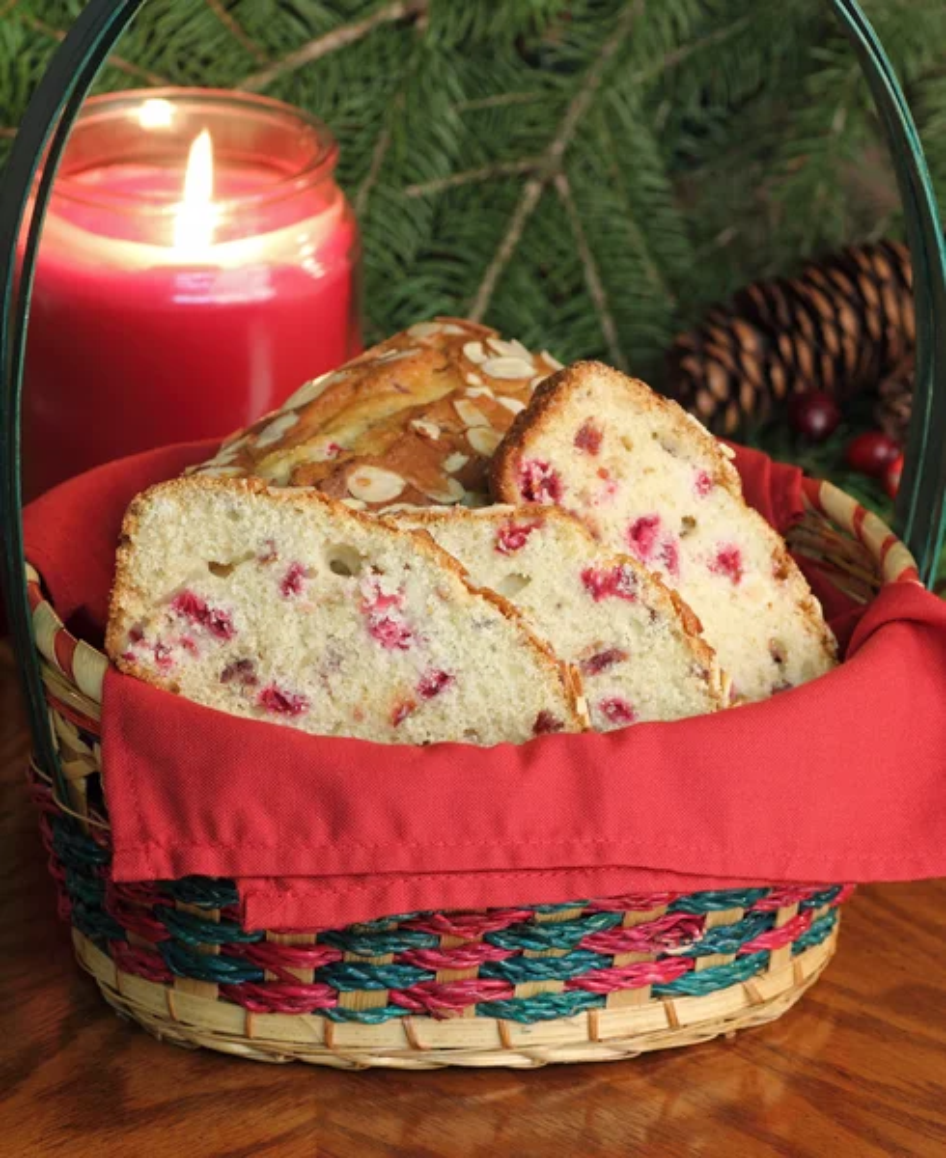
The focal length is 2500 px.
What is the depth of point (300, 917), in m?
0.54
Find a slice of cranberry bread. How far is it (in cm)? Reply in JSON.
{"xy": [323, 622], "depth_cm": 56.0}
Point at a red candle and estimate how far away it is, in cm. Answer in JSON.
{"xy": [182, 275], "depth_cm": 72.7}
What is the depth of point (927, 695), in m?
0.58
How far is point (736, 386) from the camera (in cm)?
89.4
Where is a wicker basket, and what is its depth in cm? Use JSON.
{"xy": [437, 954], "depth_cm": 55.4}
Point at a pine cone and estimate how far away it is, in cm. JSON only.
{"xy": [798, 338], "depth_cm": 90.0}
